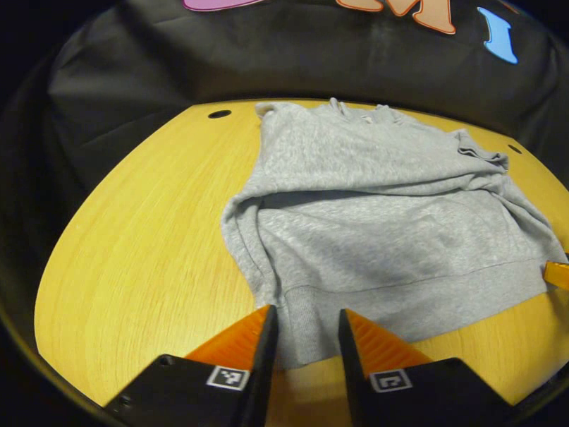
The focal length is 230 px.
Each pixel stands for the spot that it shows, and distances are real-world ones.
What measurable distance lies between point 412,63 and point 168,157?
0.570m

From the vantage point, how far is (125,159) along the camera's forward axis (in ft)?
1.121

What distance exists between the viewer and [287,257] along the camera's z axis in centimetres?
16.7

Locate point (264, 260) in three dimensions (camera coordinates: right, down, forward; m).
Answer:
(-0.016, 0.039, 0.165)

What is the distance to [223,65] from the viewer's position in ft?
1.420

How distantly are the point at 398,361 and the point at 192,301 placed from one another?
147 mm

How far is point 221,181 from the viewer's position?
25.7cm

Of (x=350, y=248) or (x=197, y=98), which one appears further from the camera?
(x=197, y=98)

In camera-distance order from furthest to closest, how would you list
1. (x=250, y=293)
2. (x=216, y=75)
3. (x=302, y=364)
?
1. (x=216, y=75)
2. (x=250, y=293)
3. (x=302, y=364)

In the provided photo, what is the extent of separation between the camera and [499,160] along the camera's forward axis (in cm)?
22.4

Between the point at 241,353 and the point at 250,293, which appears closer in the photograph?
the point at 241,353

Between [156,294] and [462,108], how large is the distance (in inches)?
30.19

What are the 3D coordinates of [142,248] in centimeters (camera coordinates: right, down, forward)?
(-14.4, 3.7, 19.2)

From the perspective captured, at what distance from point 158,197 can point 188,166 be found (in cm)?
7.1

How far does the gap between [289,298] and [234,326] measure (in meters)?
0.048

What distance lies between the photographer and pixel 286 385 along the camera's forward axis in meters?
0.105

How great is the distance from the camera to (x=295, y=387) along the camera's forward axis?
0.337 feet

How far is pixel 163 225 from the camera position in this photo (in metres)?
0.212

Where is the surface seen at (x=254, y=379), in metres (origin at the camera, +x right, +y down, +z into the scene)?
(-0.014, 0.071, 0.064)

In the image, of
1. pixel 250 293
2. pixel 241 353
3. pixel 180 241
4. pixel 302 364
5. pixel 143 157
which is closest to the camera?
pixel 241 353

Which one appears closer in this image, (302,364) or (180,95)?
(302,364)

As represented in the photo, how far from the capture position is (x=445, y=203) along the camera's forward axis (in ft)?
0.651

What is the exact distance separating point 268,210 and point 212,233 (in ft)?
0.189
